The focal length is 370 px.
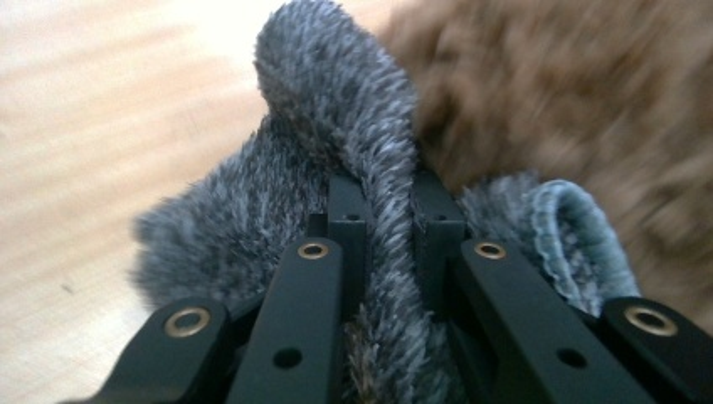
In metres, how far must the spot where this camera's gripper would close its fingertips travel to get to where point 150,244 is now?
0.089

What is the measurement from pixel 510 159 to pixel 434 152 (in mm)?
21

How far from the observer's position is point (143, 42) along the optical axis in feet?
0.670

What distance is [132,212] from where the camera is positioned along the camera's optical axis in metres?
0.161

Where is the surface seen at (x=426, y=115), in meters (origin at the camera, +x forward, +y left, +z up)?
(0.103, -0.020, 0.025)

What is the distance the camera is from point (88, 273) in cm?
14.9

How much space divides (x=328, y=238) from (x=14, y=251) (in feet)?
0.499

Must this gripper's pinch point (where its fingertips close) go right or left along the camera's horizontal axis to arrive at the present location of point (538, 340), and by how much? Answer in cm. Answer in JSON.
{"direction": "right", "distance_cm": 2.2}

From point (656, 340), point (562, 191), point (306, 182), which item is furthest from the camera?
point (306, 182)

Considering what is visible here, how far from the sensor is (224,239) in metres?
0.129

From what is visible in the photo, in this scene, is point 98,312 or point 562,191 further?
point 98,312

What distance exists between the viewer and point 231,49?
0.206m

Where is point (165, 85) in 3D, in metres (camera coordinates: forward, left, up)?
(0.193, 0.101, 0.062)

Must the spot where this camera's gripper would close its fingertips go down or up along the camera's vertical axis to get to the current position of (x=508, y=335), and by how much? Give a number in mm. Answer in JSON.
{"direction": "down", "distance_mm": 25}

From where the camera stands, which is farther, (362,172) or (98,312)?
(98,312)

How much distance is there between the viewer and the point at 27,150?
0.171m

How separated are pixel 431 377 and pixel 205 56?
0.655ft

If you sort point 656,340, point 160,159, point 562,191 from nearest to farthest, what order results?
point 656,340 → point 562,191 → point 160,159

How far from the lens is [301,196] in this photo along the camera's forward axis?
0.130 metres

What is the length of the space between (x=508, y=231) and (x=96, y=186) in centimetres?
17.4

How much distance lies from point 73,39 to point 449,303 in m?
0.244

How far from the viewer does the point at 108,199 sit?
0.163 m

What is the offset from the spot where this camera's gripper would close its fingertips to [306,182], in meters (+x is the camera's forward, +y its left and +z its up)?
(0.023, 0.022, 0.002)

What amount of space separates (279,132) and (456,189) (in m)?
0.072

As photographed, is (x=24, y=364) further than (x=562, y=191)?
Yes

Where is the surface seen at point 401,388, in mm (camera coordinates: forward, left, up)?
(76, -9, -39)

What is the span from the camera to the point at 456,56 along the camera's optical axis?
3.96 inches
